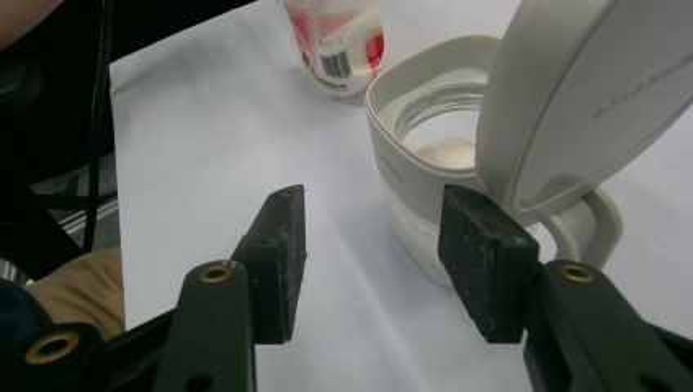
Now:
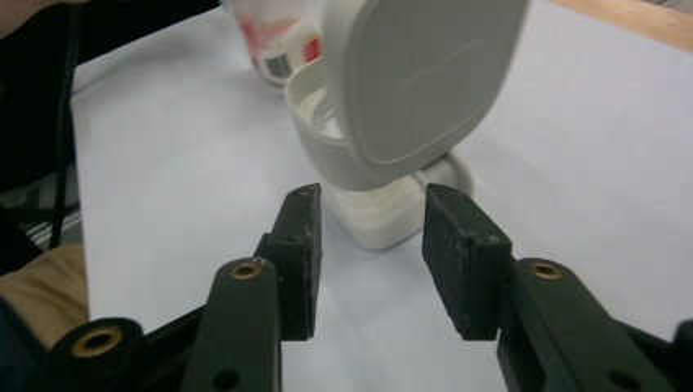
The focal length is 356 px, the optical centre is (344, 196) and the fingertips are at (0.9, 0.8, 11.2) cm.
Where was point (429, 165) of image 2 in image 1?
[565, 207]
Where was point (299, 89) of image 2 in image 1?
[383, 91]
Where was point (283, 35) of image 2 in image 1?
[344, 29]
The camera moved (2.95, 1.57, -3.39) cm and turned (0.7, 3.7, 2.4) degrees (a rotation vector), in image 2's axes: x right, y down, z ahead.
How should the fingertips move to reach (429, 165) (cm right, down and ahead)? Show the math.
Same point in image 1: (565, 207)
Lens distortion: small
With the camera's turn undone = (565, 207) rotated by (-0.7, -3.7, -2.4) degrees = (535, 202)
Disparity in x = 535 - 429 = 106 px
Pixels from centre = 535 - 344 = 191 px
Depth = (focal length · move right - pixels from centre · move ahead) / disparity = (356 · 2.95 - 191 · (-3.39)) / 106 = (1050.2 - (-647.49)) / 106 = 1697.69 / 106 = 16.0 cm
Right of the camera = (x - centre x) · depth / focal length = (429 - 344) · 16.0 / 356 = 3.8 cm
Down from the camera = (y - centre y) · depth / focal length = (165 - 196) · 16.0 / 356 = -1.4 cm
Offset = (right, down, depth) - fingertips = (3.8, -1.4, 16.0) - (0.9, 0.8, 11.2) = (2.9, -2.2, 4.8) cm
Between the fingers? no
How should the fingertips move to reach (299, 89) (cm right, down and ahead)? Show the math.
Same point in image 1: (383, 91)
Lens distortion: small
With the camera's turn undone = (383, 91) rotated by (-0.7, -3.7, -2.4) degrees = (355, 95)
Disparity in x = 355 - 299 = 56 px
Pixels from centre = 355 - 344 = 11 px
Depth = (focal length · move right - pixels from centre · move ahead) / disparity = (356 · 2.95 - 11 · (-3.39)) / 56 = (1050.2 - (-37.29)) / 56 = 1087.49 / 56 = 19.4 cm
Right of the camera = (x - centre x) · depth / focal length = (299 - 344) · 19.4 / 356 = -2.5 cm
Down from the camera = (y - centre y) · depth / focal length = (89 - 196) · 19.4 / 356 = -5.8 cm
Offset = (right, down, depth) - fingertips = (-2.5, -5.8, 19.4) - (0.9, 0.8, 11.2) = (-3.4, -6.6, 8.2) cm
Between the fingers? no
